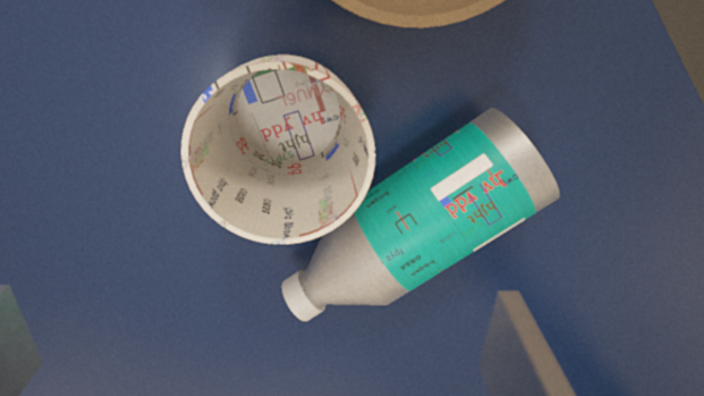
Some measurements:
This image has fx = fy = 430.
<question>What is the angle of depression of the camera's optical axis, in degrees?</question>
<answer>65</answer>
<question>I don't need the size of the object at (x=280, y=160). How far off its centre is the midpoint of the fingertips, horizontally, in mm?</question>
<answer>6</answer>
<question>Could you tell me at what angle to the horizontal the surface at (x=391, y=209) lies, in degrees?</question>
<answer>55</answer>
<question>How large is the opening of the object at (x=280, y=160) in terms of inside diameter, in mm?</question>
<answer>77</answer>
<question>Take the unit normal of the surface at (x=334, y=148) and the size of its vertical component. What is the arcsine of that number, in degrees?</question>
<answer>9</answer>
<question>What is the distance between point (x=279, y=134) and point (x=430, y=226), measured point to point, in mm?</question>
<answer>108</answer>
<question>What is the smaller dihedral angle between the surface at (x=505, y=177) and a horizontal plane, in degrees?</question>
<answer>20</answer>
